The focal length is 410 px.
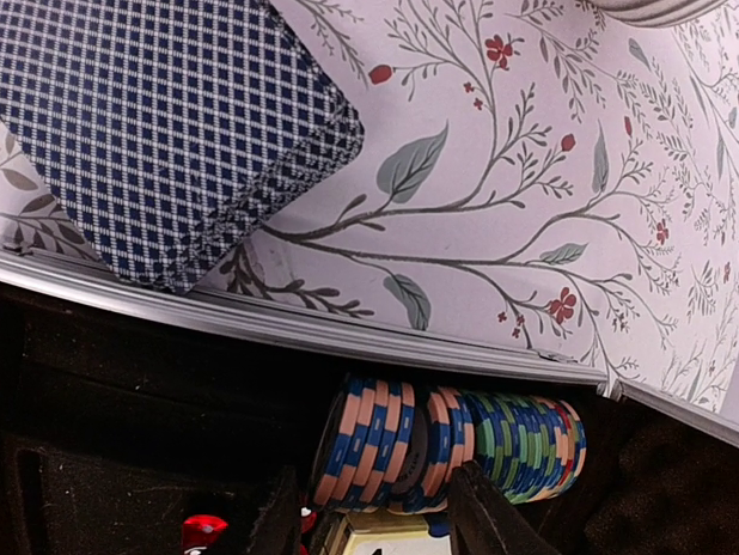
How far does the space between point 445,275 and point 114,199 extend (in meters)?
0.101

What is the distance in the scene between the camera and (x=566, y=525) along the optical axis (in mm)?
125

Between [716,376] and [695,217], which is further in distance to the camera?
[716,376]

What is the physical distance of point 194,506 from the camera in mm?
109

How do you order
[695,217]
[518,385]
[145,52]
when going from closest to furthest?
[145,52]
[518,385]
[695,217]

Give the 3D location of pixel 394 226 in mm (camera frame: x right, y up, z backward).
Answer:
(8, 16, -126)

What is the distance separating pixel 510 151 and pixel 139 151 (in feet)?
0.393

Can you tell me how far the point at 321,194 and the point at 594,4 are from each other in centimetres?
15.0

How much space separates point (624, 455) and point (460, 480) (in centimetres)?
8.5

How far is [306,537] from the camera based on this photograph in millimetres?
115

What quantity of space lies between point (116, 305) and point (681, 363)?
0.996 ft

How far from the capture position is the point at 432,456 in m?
0.095

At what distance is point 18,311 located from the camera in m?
0.084

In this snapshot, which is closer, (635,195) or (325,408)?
(325,408)

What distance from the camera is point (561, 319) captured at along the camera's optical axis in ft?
0.524

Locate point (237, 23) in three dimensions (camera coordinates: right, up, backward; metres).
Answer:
(-0.029, 0.056, -0.074)

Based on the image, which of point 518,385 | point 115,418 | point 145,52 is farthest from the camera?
point 518,385

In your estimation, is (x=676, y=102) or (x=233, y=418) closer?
(x=233, y=418)

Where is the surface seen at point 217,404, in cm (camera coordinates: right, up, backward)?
(-4.4, -3.7, -10.9)

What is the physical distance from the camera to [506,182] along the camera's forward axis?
13.8 centimetres

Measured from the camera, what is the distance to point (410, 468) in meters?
0.094

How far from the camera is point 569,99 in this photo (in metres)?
0.145

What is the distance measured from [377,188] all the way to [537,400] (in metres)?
0.086
